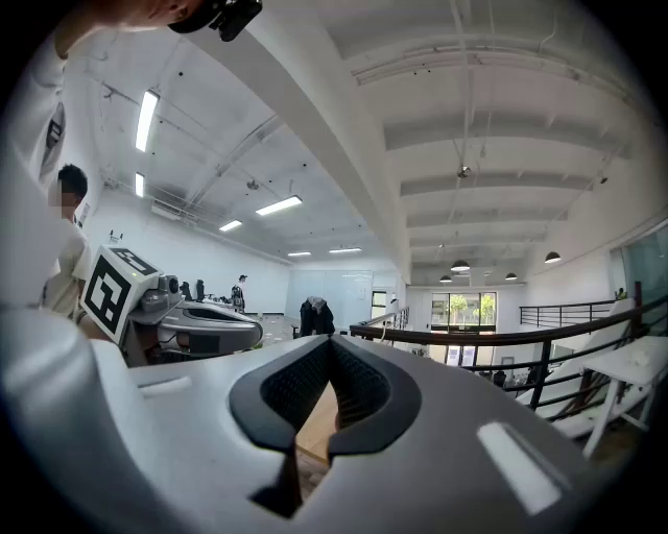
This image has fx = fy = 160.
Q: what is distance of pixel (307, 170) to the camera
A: Approximately 283.6 cm.
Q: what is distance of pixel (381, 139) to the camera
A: Approximately 181.7 cm.
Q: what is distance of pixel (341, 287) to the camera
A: Approximately 592.7 cm.
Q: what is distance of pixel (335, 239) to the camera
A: Approximately 606.5 cm.
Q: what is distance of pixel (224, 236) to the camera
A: Approximately 485.0 cm.
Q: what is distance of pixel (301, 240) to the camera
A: Approximately 666.0 cm.
